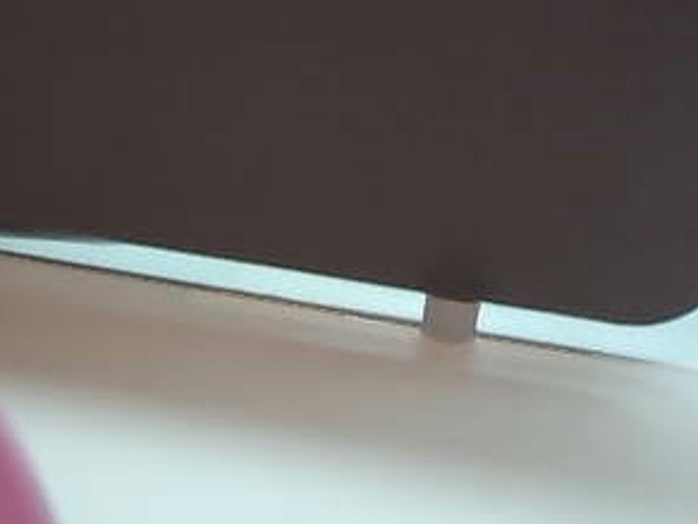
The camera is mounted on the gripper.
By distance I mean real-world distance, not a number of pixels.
Q1. Any idea how far the spot at <610, 340> is from the spot at <357, 226>?
A1. 12.4 cm

Q2. Any idea how far the spot at <364, 422> is from the spot at <584, 84>?
A2. 14.7 cm

Q3. Any idea how far the spot at <278, 288> is from the spot at <555, 429>?
A3. 14.7 cm

Q4. Of the spot at <278, 288> and the spot at <555, 429>, which one is farther from the camera?
A4. the spot at <278, 288>

Q5. closer one? the spot at <610, 340> / the spot at <364, 422>
A5. the spot at <364, 422>

Q6. Can you tell how far the spot at <660, 302> is from the camera?
A6. 44.8 cm

Q7. How far is the spot at <357, 226> from me, looking through this camera?
A7. 45.6 cm

Q8. Depth estimate for the spot at <584, 84>, please.
A8. 41.2 cm

